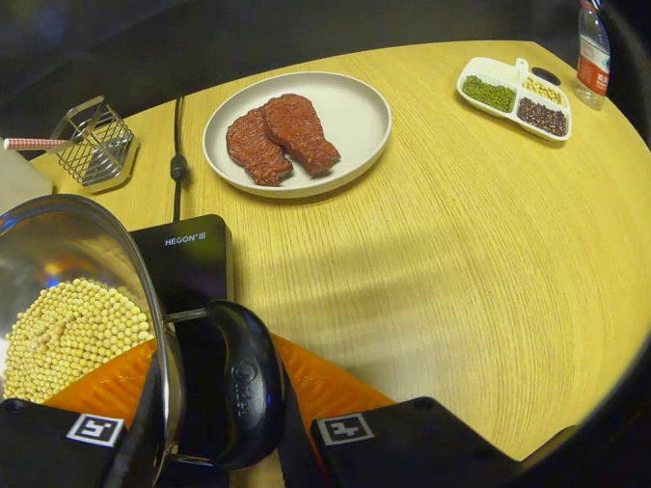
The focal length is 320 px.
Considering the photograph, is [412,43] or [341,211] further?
[412,43]

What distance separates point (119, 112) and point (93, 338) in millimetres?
481

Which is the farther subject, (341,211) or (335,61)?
(335,61)

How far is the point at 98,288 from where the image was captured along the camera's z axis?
17.4 centimetres

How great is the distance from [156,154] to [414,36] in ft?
1.602

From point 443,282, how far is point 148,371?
0.210 meters

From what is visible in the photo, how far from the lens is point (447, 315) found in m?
0.219

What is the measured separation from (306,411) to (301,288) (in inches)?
6.27

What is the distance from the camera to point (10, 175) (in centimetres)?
23.3

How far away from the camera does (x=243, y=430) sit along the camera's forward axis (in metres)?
0.083

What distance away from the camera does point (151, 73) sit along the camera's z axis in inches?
14.68

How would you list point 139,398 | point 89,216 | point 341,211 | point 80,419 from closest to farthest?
point 80,419
point 139,398
point 89,216
point 341,211

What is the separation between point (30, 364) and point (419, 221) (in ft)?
1.115

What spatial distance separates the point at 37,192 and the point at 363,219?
430 mm

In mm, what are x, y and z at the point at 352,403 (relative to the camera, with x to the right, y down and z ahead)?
(14, 60, 93)

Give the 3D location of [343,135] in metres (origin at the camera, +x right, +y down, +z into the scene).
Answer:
(0.026, -0.130, 0.319)

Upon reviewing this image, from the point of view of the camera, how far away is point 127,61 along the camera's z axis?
337 millimetres

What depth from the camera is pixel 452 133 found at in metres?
0.307

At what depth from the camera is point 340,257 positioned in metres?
0.255

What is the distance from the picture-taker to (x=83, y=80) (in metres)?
0.329

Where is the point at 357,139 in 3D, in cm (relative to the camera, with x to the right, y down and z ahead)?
(3.9, -12.2, 31.2)

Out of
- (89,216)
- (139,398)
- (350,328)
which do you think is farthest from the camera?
(350,328)

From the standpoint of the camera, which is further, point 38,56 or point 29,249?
point 38,56
